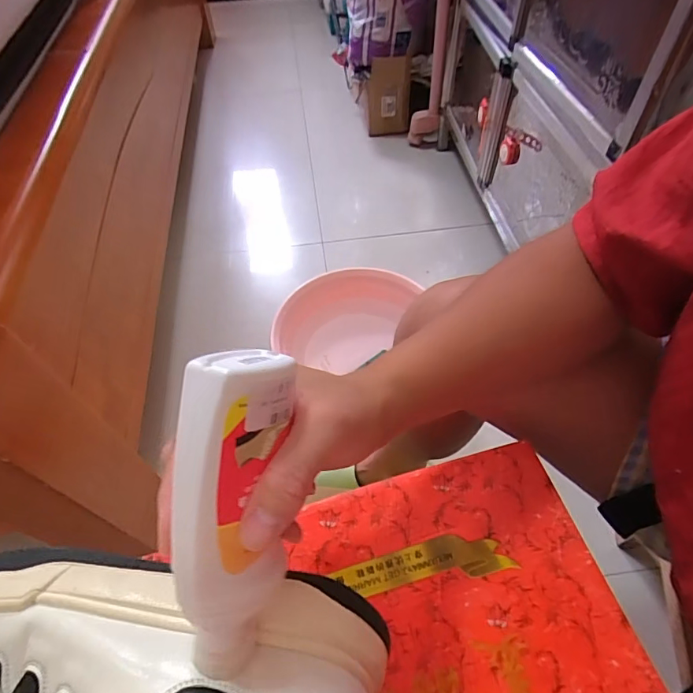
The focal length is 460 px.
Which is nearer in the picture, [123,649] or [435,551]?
[123,649]

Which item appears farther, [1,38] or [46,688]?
[1,38]

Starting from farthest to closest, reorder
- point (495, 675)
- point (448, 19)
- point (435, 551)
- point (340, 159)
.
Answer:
point (340, 159) > point (448, 19) > point (435, 551) > point (495, 675)

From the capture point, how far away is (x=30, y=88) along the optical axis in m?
0.78

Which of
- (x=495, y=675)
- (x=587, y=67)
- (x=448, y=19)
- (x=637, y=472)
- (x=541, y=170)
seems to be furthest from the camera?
(x=448, y=19)

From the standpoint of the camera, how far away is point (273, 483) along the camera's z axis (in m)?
0.17

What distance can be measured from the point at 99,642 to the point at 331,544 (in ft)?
0.47

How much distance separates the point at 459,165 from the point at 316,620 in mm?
1363

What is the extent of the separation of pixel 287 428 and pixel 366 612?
0.11 m

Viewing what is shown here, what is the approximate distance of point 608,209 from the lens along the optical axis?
27.5 cm

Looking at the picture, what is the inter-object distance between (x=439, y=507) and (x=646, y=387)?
0.18 meters

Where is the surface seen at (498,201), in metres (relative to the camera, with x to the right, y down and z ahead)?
(0.318, -0.303, 0.956)

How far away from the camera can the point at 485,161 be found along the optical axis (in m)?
1.00

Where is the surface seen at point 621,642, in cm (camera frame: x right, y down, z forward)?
(16.3, 17.5, 27.1)

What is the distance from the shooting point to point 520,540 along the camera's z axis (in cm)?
30.8

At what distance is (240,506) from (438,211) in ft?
4.01

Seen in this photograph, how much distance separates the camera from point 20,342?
45.7 centimetres

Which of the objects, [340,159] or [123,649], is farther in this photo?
[340,159]

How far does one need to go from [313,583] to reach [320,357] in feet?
2.31

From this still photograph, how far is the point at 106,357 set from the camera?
0.66 meters

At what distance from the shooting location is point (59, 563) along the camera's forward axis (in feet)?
0.75

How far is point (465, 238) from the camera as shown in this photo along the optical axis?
3.884ft

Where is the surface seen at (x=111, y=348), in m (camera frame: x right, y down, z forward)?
(-0.352, 0.003, 0.687)
